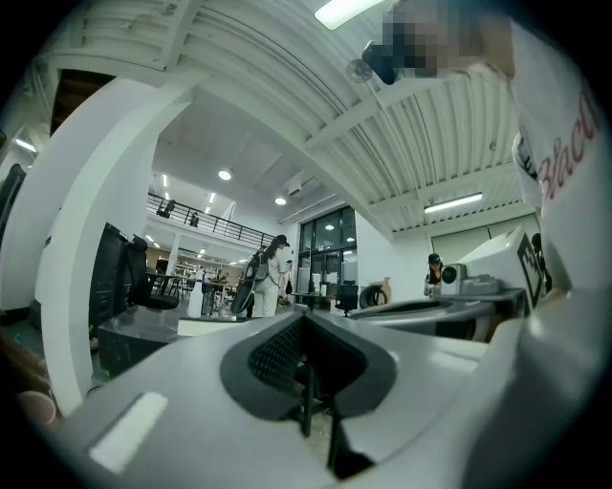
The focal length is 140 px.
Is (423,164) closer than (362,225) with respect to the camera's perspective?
Yes

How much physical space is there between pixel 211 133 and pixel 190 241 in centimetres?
436.7

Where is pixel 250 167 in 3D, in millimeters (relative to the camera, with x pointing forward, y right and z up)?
(5554, -2389, 3287)

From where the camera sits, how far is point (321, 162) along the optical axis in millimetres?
1759

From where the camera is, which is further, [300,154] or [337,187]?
[337,187]

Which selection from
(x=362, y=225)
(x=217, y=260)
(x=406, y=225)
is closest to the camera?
(x=406, y=225)

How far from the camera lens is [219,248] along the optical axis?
6.126 meters

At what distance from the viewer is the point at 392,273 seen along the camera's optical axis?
390.4 cm

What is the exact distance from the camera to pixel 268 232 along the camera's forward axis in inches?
311.11

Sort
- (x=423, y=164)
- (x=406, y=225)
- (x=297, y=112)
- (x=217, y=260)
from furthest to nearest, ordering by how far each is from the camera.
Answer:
(x=217, y=260) > (x=406, y=225) > (x=423, y=164) > (x=297, y=112)

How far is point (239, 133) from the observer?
404.8 cm

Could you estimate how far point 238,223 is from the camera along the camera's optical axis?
268.73 inches

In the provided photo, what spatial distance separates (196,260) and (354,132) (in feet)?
26.320

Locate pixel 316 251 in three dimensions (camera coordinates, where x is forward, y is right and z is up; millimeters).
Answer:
(6720, 530, -369)

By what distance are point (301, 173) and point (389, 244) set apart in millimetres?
4153

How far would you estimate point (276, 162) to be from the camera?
5.287 meters

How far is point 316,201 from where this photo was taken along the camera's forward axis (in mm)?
6730

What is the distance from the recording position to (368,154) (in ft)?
5.668

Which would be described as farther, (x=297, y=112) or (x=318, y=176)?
(x=318, y=176)

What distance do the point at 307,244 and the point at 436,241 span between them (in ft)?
17.955

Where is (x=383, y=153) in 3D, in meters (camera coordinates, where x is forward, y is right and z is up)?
(1.661, 1.082, 1.258)

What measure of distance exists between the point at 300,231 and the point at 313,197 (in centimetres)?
200.4

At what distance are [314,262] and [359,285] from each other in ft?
8.736
